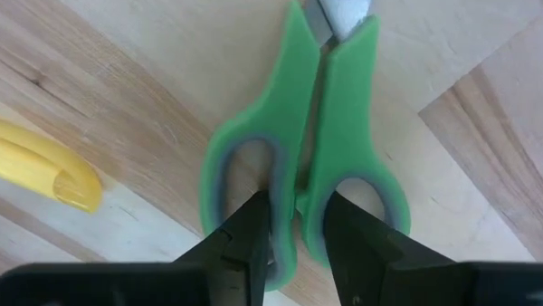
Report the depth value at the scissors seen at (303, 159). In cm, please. The camera is 9.7 cm from the scissors seen at (303, 159).
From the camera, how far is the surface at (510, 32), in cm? 8.7 cm, roughly.
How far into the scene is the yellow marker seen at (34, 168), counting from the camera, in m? The depth is 0.088 m.
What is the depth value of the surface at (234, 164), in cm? It's 9.9 cm away.
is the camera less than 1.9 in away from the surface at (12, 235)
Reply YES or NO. NO
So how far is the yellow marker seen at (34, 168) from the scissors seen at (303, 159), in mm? 83 mm or so.
